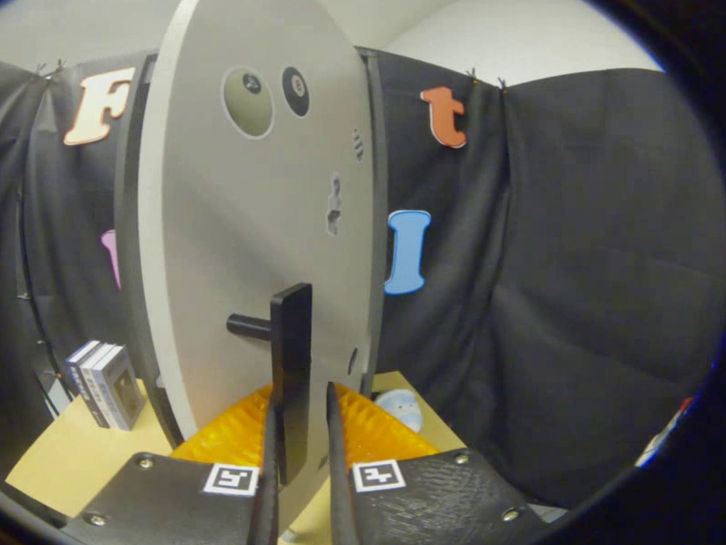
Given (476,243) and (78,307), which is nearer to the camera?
(78,307)

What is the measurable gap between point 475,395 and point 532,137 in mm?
1332

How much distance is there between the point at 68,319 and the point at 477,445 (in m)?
1.878

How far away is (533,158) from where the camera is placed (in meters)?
0.944

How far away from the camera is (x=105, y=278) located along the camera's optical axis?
0.661 metres

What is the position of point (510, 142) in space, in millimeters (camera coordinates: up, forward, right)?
(600, 1028, 645)

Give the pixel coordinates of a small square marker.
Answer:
(231, 478)

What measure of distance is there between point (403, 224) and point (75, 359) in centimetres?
111.8

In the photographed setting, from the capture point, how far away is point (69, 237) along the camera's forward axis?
58.1cm

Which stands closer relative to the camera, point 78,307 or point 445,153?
point 78,307

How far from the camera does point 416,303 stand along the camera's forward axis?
1.172m

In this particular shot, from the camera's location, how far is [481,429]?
121.8cm

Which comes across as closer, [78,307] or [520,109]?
[78,307]

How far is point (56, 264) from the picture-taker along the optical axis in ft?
1.861

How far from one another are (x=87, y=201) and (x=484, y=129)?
4.790 ft

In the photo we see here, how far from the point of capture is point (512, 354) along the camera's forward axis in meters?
1.105

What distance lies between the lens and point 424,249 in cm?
111.2

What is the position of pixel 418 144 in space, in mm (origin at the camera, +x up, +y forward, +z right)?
(523, 982, 221)
